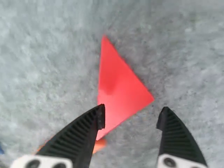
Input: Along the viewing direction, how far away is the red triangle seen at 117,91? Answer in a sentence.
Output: The red triangle seen at 117,91 has a depth from the camera of 14.4 cm.
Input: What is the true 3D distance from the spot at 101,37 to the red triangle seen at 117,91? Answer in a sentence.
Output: Between the spot at 101,37 and the red triangle seen at 117,91, the distance is 4.9 cm.
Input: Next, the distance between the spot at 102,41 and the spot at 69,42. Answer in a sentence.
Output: As the crow flies, the spot at 102,41 to the spot at 69,42 is 2.7 cm.
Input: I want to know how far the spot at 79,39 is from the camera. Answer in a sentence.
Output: Judging by eye, the spot at 79,39 is 13.0 cm from the camera.
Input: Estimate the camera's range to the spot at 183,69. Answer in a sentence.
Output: The image puts the spot at 183,69 at a depth of 13.6 cm.
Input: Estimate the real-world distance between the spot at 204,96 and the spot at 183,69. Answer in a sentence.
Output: A string stretched from the spot at 204,96 to the spot at 183,69 would measure 3.5 cm.
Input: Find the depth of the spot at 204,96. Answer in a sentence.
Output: The estimated depth of the spot at 204,96 from the camera is 14.5 cm.
